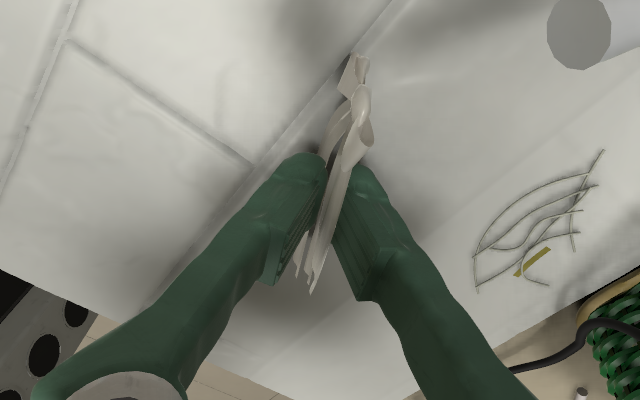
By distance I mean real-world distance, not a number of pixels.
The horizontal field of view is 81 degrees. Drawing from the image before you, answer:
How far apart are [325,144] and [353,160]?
0.040 metres

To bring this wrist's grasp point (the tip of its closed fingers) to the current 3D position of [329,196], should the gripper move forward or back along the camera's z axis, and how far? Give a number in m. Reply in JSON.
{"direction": "back", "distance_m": 0.019}

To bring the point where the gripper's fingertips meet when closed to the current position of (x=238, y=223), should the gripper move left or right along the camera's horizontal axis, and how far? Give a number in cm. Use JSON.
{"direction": "left", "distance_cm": 2.2}

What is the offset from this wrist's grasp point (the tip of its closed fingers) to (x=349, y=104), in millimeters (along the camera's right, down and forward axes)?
(8, -26, -21)

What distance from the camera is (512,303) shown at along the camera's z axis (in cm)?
19.0

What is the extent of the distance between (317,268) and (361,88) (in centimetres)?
5.9

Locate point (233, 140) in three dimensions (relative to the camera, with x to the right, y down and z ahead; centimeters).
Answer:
(-3.3, -2.3, 14.3)

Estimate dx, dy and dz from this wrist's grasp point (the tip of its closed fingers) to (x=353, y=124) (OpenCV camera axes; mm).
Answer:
(8, -17, -35)

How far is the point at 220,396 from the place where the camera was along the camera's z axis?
1624mm

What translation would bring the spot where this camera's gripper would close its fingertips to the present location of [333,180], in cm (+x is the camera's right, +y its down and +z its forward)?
(0.3, -0.3, -2.1)

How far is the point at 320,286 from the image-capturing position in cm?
18.5

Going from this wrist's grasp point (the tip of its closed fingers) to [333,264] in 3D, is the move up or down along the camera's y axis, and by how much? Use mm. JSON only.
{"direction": "down", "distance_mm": 34}

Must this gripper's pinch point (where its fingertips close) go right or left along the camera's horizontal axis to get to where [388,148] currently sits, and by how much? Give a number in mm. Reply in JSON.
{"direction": "right", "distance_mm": 25}

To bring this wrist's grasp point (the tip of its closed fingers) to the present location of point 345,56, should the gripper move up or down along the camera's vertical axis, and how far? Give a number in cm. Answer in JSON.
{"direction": "up", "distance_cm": 4.5}

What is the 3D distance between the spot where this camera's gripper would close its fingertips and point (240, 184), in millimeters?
39

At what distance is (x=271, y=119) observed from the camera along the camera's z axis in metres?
0.138

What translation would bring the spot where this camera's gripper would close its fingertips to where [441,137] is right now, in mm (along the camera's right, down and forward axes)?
(44, -20, 5)

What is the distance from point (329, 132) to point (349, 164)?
0.043 metres

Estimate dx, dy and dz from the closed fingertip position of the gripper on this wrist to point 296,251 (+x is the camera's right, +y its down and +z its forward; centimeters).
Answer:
(-1.1, 2.5, 2.1)

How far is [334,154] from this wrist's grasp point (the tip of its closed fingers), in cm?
1.8
